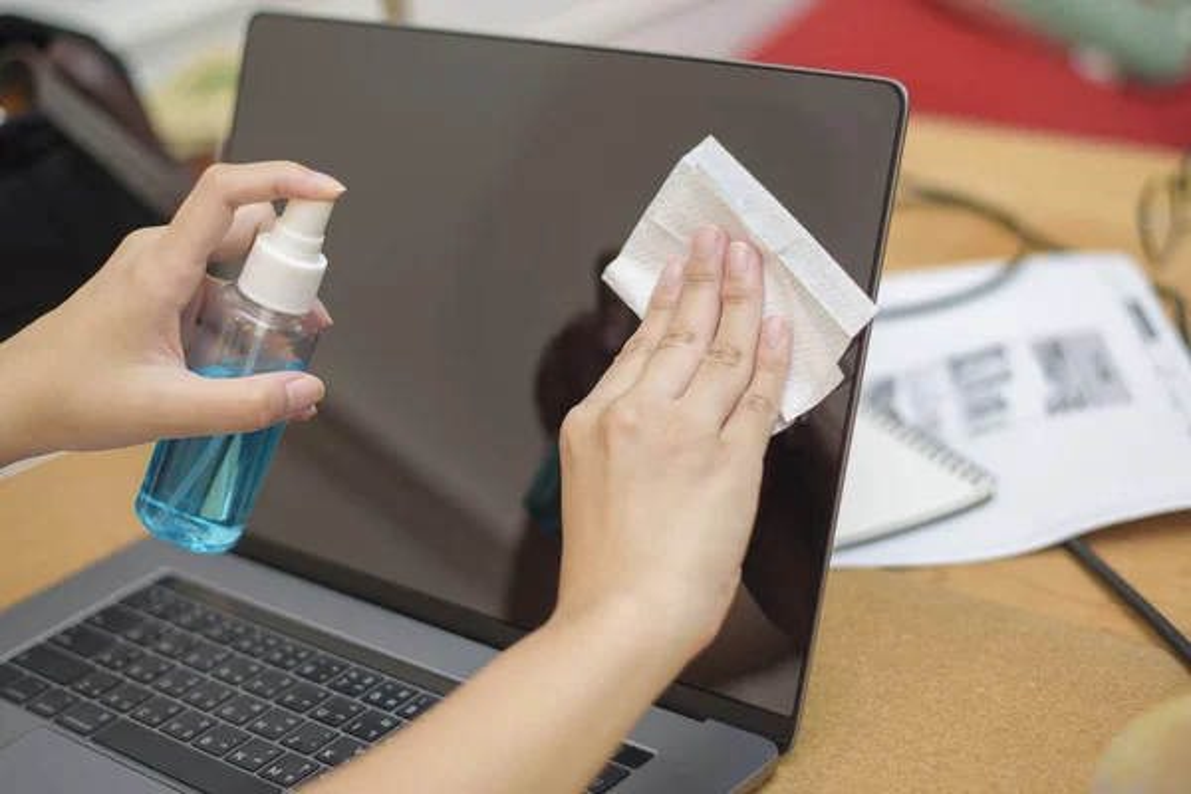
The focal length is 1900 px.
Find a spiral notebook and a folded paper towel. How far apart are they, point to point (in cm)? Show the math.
Spiral notebook: at (902, 479), depth ≈ 75.6 cm
Folded paper towel: at (781, 255), depth ≈ 61.1 cm
Offset in the image plane ≈ 10.0 cm
Depth offset = 75.6 - 61.1 = 14.5 cm
Straight-line distance = √(offset in the image plane² + depth offset²) = √(10.0² + 14.5²) = 17.6 cm
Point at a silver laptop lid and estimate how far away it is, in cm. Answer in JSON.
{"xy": [532, 314], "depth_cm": 70.0}
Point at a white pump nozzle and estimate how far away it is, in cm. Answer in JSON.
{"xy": [288, 259], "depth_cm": 60.0}
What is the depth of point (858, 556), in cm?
73.3
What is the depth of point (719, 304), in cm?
60.8
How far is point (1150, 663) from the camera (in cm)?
66.2
